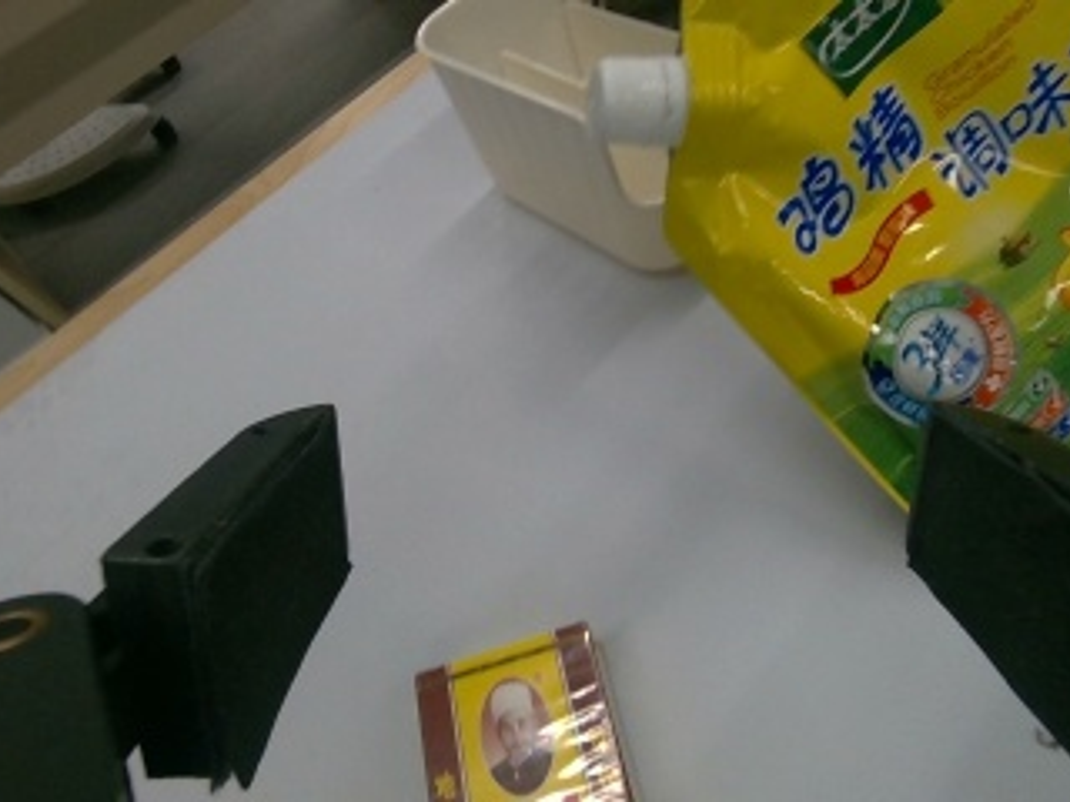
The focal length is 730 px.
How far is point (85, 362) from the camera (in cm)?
39.6
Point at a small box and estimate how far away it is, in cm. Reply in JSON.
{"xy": [516, 710], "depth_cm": 22.0}
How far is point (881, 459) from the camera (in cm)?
21.0
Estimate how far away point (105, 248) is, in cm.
154.8
